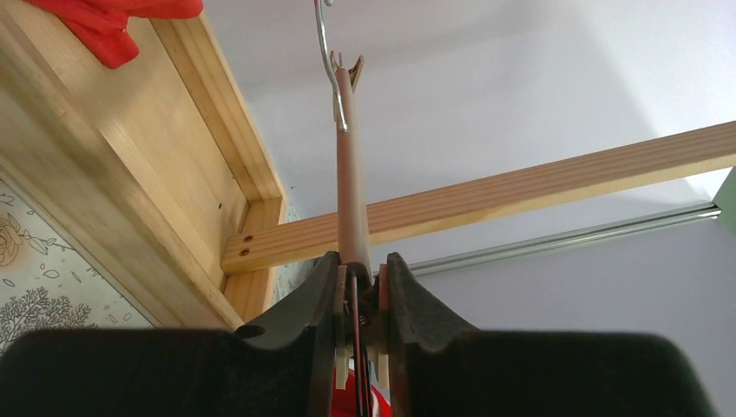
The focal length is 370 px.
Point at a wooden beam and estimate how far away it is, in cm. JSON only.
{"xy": [185, 35], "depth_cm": 35.1}
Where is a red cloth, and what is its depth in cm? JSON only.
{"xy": [98, 19], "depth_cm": 25.3}
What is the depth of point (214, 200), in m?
0.391
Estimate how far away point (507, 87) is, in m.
0.591
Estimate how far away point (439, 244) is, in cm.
91.2
